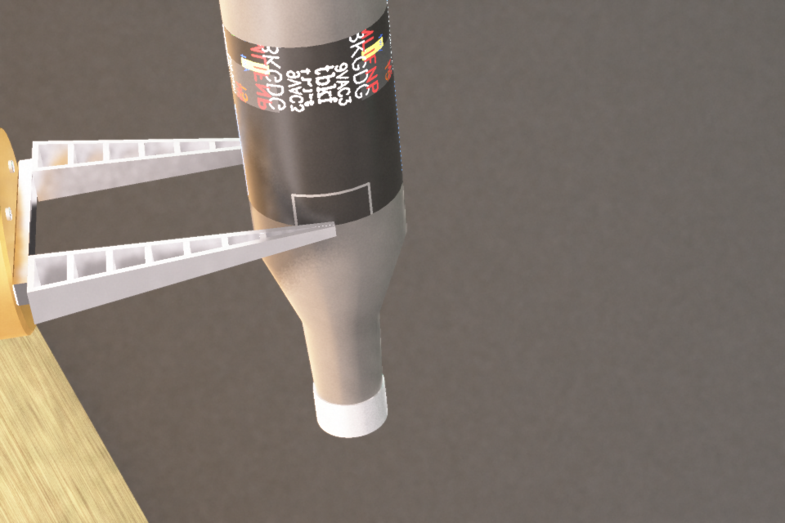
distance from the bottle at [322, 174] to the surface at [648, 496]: 1.139 metres
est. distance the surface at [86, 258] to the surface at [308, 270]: 0.084 metres
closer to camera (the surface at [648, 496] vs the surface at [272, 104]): the surface at [272, 104]
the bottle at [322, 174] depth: 0.634 metres
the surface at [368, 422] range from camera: 0.723 metres
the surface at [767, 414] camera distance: 1.719 metres
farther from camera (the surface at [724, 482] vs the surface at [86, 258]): the surface at [724, 482]
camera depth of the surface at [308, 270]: 0.659 metres
